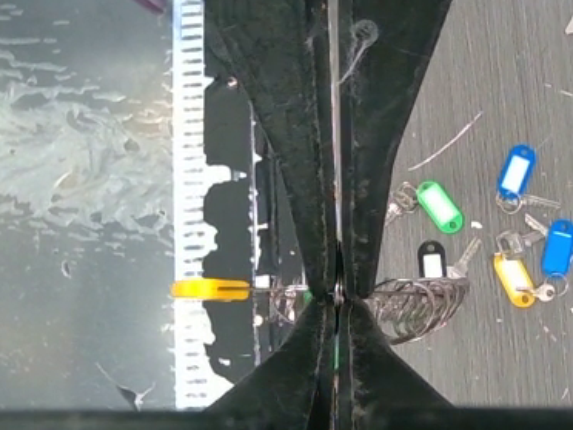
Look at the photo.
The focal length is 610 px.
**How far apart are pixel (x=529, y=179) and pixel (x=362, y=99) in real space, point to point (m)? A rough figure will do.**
About 0.43 meters.

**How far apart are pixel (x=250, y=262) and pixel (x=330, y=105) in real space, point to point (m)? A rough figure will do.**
About 0.41 meters.

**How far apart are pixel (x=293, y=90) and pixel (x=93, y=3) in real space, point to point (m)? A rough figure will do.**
About 0.53 meters.

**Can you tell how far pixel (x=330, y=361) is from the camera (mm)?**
About 98 millimeters.

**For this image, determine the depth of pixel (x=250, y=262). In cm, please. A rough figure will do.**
About 51 centimeters.

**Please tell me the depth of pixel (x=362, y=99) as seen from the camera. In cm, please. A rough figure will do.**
About 10 centimeters.

